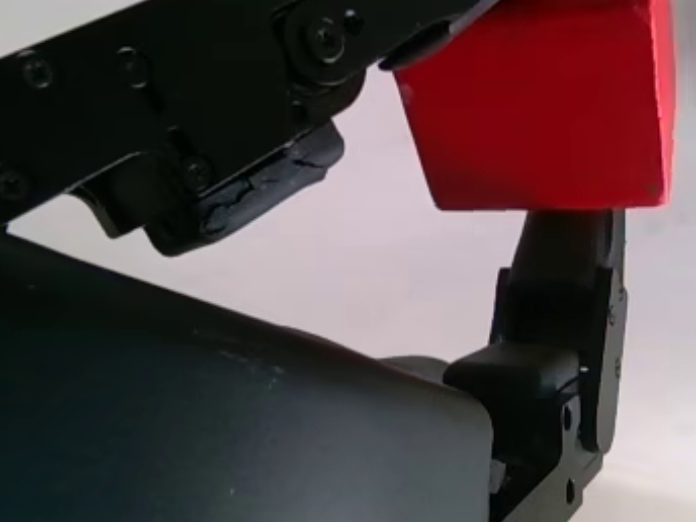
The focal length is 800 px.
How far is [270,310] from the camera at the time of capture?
497 millimetres

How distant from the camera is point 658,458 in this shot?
2.039 feet

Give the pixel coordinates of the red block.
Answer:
[555, 63]

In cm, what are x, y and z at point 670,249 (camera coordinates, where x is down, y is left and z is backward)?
(-0.5, -15.3, -36.5)

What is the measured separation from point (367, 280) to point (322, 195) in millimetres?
84

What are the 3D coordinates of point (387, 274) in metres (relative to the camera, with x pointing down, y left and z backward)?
(0.007, -0.022, -0.437)

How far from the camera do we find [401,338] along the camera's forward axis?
0.510 metres

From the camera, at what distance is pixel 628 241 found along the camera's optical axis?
365mm

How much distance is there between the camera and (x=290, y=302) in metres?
0.483

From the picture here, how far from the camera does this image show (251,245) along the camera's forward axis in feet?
1.404

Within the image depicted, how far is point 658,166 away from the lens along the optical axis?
132mm

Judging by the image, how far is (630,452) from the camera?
622 mm

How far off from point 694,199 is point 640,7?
240 millimetres
